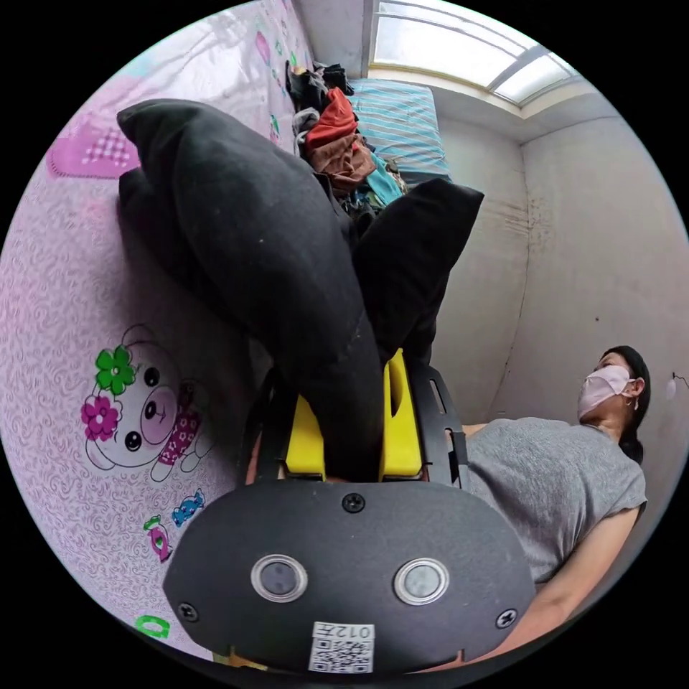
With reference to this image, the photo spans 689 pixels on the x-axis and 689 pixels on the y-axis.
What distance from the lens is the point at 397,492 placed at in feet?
0.16

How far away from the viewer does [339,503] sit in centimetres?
4.6

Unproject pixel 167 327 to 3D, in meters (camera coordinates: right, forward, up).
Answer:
(-0.086, 0.073, 0.011)

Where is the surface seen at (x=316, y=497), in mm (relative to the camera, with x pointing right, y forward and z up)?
(-9, 47, -41)

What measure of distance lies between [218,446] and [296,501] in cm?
7.3

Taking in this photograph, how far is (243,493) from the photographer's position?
0.152ft

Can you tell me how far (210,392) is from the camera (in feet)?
0.31

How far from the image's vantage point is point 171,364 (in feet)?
0.24

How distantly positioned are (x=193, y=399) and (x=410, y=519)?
10.5 centimetres

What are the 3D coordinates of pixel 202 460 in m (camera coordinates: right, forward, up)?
(-0.074, 0.077, -0.055)

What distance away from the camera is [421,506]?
0.144 ft

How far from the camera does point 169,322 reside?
0.07 meters

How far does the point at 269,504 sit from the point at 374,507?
2.9 centimetres

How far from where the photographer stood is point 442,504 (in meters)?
0.04

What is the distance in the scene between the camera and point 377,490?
0.05m
